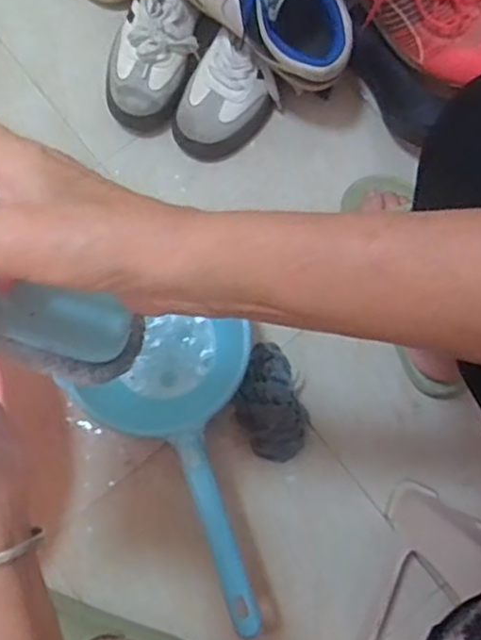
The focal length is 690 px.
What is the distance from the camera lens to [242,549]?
76.5cm

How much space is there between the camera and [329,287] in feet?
0.85

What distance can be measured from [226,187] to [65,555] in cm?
44.3

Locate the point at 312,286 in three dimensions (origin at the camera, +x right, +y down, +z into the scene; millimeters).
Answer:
(27, -13, 259)

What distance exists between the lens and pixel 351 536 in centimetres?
77.0

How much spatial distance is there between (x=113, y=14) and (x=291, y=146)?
26.7cm

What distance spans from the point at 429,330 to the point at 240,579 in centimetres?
43.8

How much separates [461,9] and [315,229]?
0.52 m

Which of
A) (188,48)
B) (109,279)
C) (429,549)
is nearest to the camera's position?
(109,279)

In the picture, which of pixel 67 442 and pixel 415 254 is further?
pixel 67 442

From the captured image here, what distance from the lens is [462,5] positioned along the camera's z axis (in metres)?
0.66

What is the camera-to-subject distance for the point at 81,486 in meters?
0.76

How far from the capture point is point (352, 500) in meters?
0.77

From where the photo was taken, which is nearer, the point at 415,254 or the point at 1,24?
the point at 415,254

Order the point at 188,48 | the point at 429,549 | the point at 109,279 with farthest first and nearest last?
the point at 188,48
the point at 429,549
the point at 109,279

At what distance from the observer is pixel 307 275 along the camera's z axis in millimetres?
258

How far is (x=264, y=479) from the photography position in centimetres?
77.7

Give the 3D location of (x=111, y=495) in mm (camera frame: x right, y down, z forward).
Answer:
(-139, 187, 768)

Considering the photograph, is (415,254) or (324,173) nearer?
(415,254)

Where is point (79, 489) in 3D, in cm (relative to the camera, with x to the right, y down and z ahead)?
(-17.3, 18.0, 76.4)

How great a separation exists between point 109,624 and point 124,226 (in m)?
0.59

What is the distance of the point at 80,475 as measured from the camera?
2.508ft

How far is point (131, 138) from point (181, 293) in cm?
58.3
